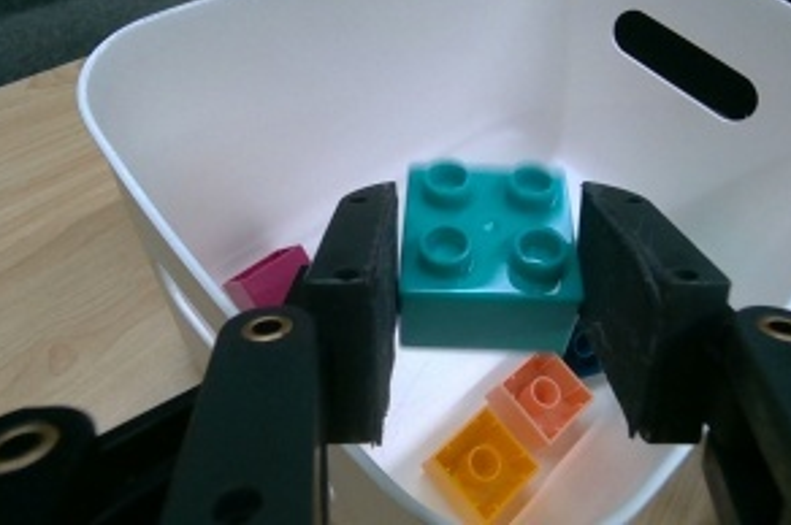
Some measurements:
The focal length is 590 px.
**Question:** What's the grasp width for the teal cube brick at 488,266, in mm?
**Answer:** 26 mm

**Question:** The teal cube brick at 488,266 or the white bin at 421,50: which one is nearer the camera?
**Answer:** The teal cube brick

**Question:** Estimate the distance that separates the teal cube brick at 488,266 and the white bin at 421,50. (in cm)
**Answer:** 21.1 cm

